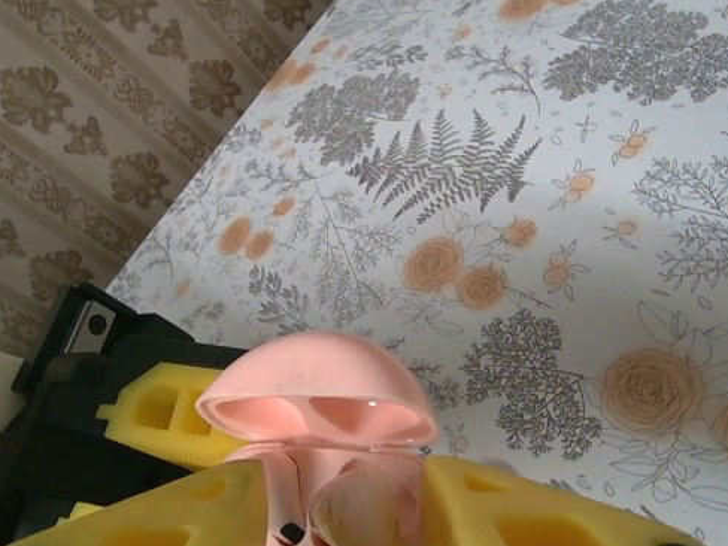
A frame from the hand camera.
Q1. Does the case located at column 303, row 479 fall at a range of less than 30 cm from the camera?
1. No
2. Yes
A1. 2.

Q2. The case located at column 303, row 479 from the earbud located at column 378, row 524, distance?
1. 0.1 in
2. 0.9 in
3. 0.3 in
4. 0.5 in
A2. 2.

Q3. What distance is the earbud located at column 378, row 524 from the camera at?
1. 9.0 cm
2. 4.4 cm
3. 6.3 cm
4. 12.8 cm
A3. 1.

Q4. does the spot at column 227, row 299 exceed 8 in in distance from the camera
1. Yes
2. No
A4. 1.

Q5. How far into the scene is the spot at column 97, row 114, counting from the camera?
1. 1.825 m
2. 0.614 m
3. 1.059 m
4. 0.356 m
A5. 2.

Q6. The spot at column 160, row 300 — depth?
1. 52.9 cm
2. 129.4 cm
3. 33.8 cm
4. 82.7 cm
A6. 1.

